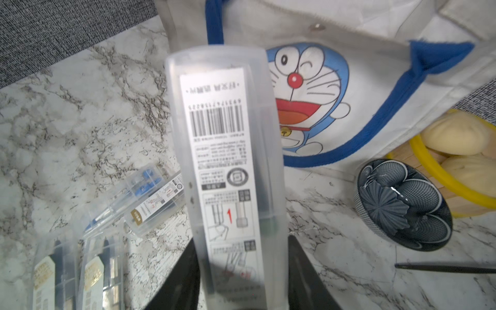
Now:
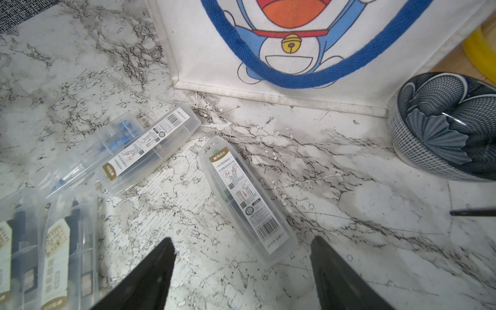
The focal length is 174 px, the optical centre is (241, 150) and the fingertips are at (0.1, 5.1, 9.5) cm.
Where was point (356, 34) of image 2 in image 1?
[330, 133]
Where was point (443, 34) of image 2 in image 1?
[387, 140]
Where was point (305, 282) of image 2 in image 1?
out of view
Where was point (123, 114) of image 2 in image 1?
[146, 164]
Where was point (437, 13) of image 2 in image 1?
[382, 129]
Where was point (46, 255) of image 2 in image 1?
[85, 288]
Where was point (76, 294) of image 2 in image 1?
out of view
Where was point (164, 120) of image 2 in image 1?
[181, 173]
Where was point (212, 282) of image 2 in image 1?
out of view
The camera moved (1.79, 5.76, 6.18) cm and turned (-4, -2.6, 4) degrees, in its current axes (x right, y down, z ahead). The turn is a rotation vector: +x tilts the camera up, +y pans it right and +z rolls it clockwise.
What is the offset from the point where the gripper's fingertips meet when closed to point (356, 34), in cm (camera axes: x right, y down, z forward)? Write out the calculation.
Same point in image 1: (330, 133)
Lens distortion: small
Corrected for the turn = (330, 133) rotated by (4, 2.6, -4) degrees = (339, 113)
Disparity in y = 113 - 34 = 79 px
Pixels from centre = 113 - 150 = -37 px
Depth = (focal length * move down - pixels from centre * move ahead) / disparity = (174 * 5.76 - (-37) * 6.18) / 79 = (1002.24 - (-228.66)) / 79 = 1230.9 / 79 = 15.6 cm
Right of the camera ≈ 10.4 cm
Down from the camera ≈ -9.7 cm
From the fingertips = (right, down, depth) - fingertips = (10.4, -9.7, 15.6) - (0.1, 5.1, 9.5) = (10.3, -14.8, 6.1) cm
Would closing now pinch that exact spot? no
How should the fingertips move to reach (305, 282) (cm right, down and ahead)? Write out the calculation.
Same point in image 1: out of view, so can't triangulate
Estimated depth ≈ 16.3 cm
Right of the camera ≈ 6.0 cm
Down from the camera ≈ 11.6 cm
From the fingertips = (right, down, depth) - fingertips = (6.0, 11.6, 16.3) - (0.1, 5.1, 9.5) = (5.9, 6.5, 6.8) cm
Would closing now pinch that exact spot? no
